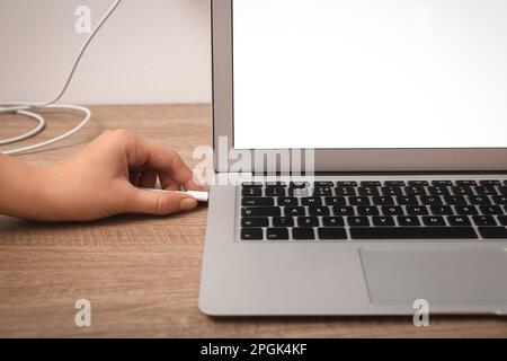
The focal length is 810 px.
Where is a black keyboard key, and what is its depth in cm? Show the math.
Position in the image: (414, 232)
Endpoints: (350, 232), (476, 234)
Size in the image = √((476 - 350)² + (234 - 232)²) = 126 px
True size ≈ 9.1 cm
Depth = focal length · true size / size in the image = 810 · 9.1 / 126 = 58.5 cm
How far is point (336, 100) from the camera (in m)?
0.650
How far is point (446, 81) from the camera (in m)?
0.648
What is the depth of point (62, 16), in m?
0.817
